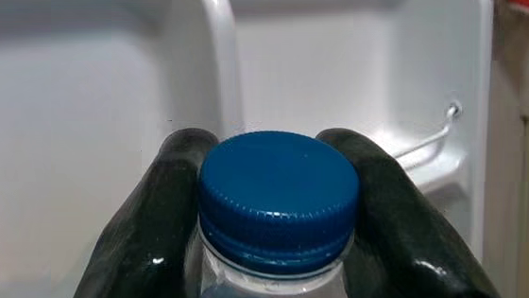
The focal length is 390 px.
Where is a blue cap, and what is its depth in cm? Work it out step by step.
Location: (280, 191)
Opposite edges: (199, 194), (355, 211)
Apparent span = √((355 - 199)² + (211 - 194)²) = 157 px
Real span ≈ 2.7 cm
Depth = focal length · real span / apparent span = 390 · 2.7 / 157 = 6.7 cm
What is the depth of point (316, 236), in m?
0.062
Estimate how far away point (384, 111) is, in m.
0.301
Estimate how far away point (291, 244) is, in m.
0.062
